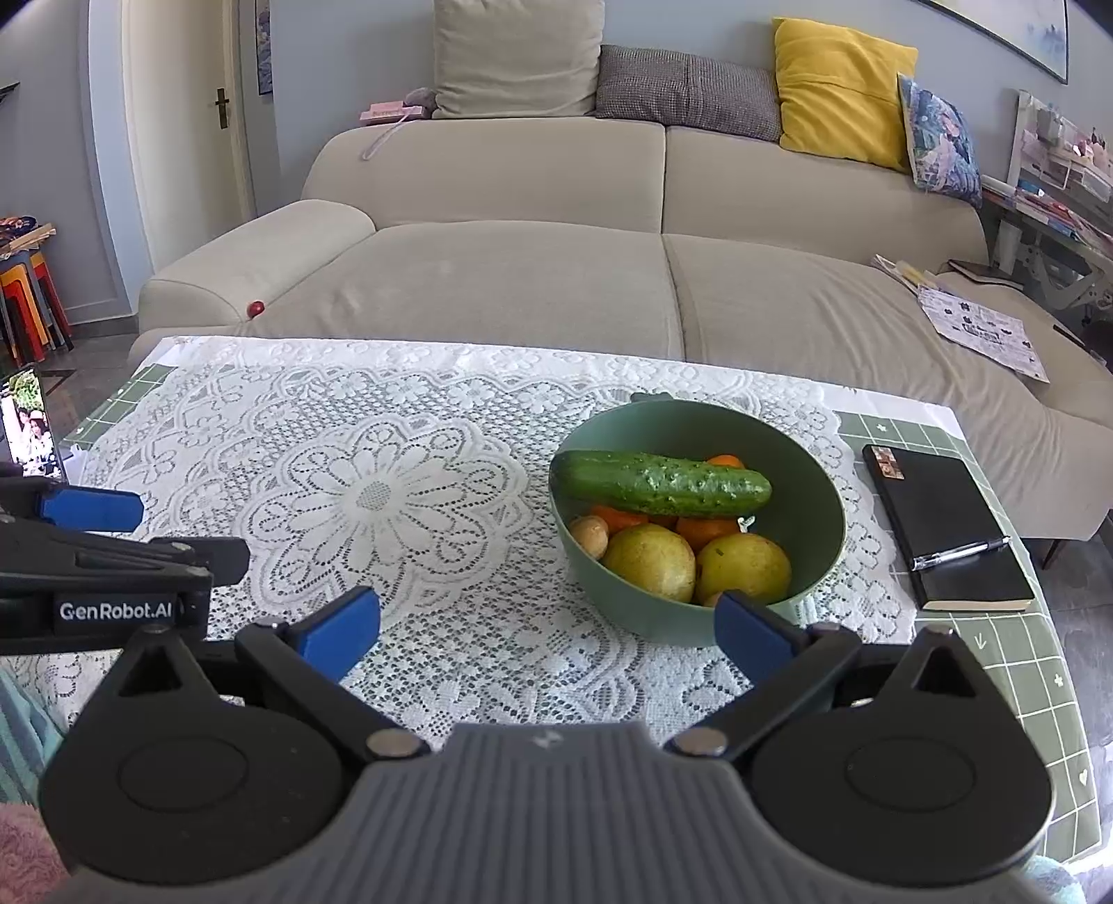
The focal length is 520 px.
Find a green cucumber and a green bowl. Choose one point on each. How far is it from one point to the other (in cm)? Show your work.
Green cucumber: pixel (631, 481), depth ≈ 31.1 cm
Green bowl: pixel (801, 516), depth ≈ 34.5 cm
Difference in the image plane ≈ 13.6 cm
Depth difference = 34.5 - 31.1 = 3.4 cm
Total distance = sqrt(difference in the image plane^2 + depth difference^2) = sqrt(13.6^2 + 3.4^2) = 14.0 cm
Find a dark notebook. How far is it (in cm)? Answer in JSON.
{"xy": [933, 500], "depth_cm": 40.4}
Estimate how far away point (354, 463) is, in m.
0.46
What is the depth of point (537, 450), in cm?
47.8
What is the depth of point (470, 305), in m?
0.74
